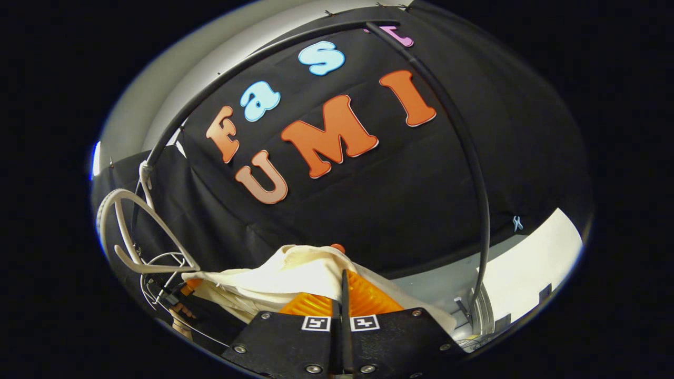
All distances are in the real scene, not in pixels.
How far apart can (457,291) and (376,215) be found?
0.87 metres

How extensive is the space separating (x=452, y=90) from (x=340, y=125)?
606 mm

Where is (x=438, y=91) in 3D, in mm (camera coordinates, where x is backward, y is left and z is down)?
(-536, -468, -541)

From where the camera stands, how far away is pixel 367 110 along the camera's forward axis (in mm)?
646

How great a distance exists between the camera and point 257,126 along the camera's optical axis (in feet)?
2.44

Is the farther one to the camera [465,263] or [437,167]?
[465,263]

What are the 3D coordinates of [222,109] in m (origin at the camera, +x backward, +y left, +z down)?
(-0.717, 0.699, -0.582)

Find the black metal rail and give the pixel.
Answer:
[291, 39]

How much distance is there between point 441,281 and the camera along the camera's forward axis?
2.882ft

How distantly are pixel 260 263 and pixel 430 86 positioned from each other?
1.54 metres

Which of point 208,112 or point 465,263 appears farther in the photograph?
point 465,263

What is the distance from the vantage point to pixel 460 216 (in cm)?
81.1

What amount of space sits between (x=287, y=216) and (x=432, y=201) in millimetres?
841

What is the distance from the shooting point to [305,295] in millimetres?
98

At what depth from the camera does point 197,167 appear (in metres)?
0.91

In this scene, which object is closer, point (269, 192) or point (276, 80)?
point (276, 80)

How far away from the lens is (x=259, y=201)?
988 mm

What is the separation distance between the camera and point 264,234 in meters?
1.11
